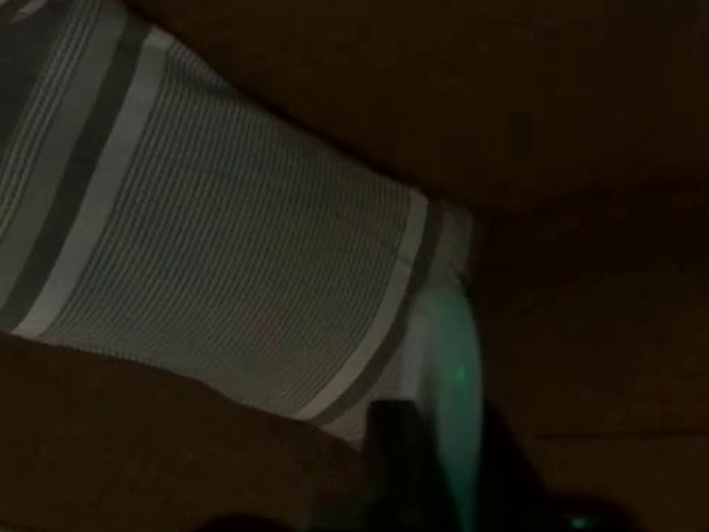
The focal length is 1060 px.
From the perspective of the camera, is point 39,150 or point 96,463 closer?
point 39,150

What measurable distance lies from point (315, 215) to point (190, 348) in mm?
176

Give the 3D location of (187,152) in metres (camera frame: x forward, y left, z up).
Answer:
(0.940, 0.148, 0.099)

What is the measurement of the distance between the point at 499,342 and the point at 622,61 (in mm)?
338

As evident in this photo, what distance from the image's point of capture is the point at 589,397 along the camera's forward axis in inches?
39.98

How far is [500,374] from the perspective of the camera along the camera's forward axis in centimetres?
109.2

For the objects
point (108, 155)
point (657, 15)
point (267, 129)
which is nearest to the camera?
point (657, 15)

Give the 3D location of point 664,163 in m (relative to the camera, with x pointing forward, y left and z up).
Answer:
(0.986, -0.270, 0.088)

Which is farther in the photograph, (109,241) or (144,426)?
(144,426)

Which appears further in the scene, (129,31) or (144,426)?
(144,426)

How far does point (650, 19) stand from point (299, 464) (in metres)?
0.615

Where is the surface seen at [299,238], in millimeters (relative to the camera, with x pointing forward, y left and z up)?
(1019, 54, 26)

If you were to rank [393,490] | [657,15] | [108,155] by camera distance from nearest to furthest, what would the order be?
[393,490] → [657,15] → [108,155]

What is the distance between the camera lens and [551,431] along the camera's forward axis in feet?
3.405

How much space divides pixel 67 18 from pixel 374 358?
457 millimetres

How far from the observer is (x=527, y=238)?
1116 millimetres

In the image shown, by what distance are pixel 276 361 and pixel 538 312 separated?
0.264 m

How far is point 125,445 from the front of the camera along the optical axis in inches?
43.06

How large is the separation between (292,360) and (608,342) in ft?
0.986

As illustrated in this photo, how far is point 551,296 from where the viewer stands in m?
1.074

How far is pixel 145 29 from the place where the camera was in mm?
915

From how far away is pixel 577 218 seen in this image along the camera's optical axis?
1.075 meters

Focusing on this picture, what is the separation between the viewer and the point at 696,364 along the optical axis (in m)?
0.952
